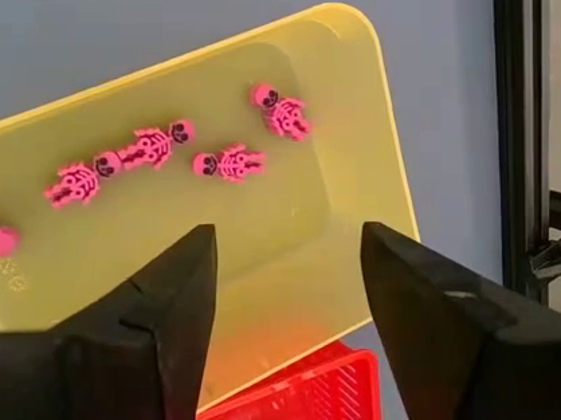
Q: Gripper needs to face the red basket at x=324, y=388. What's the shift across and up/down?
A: right 1.1 in, down 4.4 in
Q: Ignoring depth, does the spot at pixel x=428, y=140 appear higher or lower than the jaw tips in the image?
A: higher
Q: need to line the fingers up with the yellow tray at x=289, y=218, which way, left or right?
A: right
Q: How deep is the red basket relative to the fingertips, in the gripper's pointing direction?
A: around 2.5 in
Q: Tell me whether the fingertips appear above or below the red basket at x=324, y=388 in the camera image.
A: above
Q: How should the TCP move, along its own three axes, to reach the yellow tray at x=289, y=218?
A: right 0.5 in, down 1.8 in, forward 4.5 in
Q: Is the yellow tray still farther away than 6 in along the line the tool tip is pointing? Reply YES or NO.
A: NO
